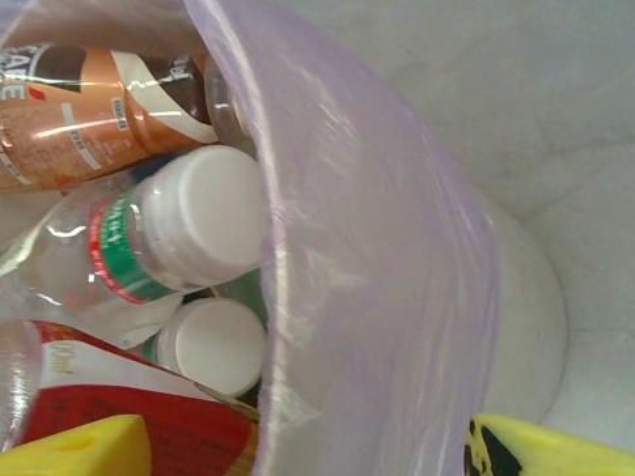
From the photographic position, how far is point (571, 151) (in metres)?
0.354

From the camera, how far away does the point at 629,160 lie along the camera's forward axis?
1.090 ft

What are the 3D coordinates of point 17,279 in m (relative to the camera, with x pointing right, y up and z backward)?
(-0.114, -0.016, -0.190)

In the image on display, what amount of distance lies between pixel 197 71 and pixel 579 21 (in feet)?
0.995

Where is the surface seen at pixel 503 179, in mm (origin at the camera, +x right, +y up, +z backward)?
(135, 42, -381)

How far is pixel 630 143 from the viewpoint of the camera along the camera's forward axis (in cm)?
33.3

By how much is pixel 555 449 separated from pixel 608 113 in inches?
12.99

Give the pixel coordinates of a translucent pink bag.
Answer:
(369, 259)

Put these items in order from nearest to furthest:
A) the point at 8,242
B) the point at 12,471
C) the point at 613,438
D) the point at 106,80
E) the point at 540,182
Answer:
the point at 12,471, the point at 106,80, the point at 8,242, the point at 613,438, the point at 540,182

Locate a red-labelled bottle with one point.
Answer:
(183,470)

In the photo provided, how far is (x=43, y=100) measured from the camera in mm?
179

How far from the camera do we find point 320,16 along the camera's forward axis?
1.707 ft

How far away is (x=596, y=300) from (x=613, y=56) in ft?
0.529

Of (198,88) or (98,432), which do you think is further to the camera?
(198,88)

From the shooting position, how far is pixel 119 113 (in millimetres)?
178

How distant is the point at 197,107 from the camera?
178 mm

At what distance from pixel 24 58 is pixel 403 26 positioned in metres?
0.348

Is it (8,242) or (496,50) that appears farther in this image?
(496,50)

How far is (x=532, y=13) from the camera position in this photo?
1.265 ft
